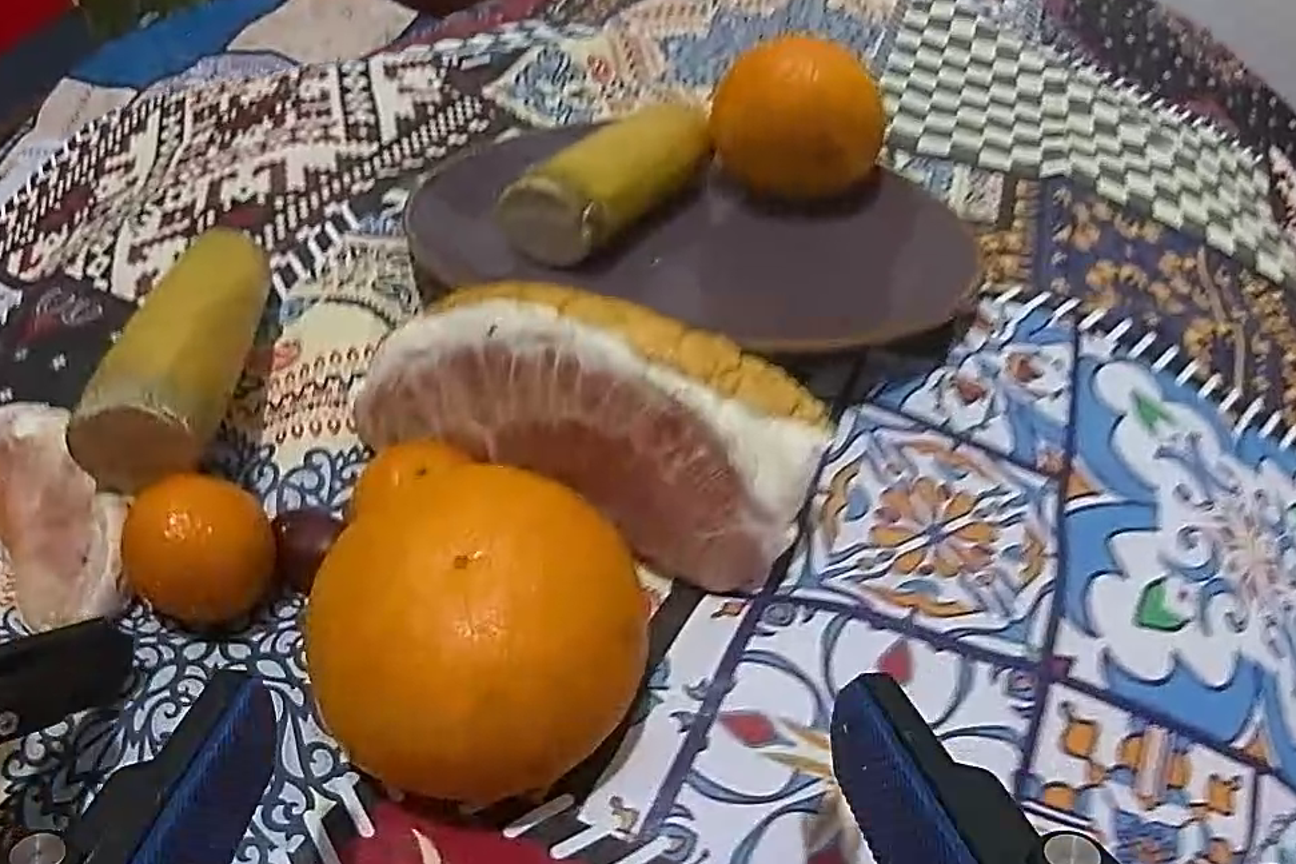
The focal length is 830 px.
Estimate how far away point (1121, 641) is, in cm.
15.5
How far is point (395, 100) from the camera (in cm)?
34.9
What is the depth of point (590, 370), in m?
0.175
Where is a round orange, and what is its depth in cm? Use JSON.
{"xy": [198, 538], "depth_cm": 16.9}
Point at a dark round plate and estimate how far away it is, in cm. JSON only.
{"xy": [880, 267], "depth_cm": 24.5}
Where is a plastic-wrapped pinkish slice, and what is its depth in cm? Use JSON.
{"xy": [688, 437], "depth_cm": 17.2}
